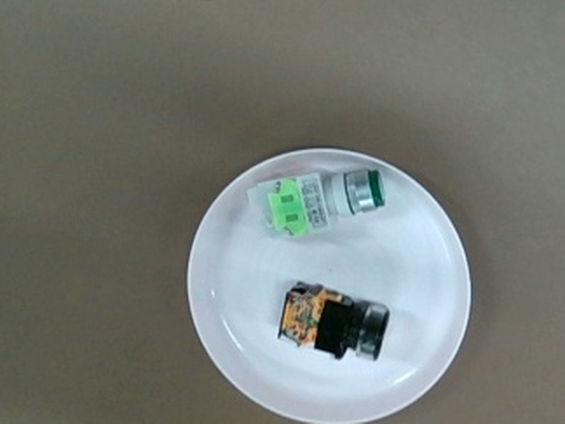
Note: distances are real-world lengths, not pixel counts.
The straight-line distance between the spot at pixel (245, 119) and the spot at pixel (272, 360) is 0.163 meters.
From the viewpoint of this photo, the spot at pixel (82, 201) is 0.484 meters away.
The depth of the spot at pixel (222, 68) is 0.448 meters.
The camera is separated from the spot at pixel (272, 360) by 0.467 meters.
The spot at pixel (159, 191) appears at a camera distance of 0.470 meters.
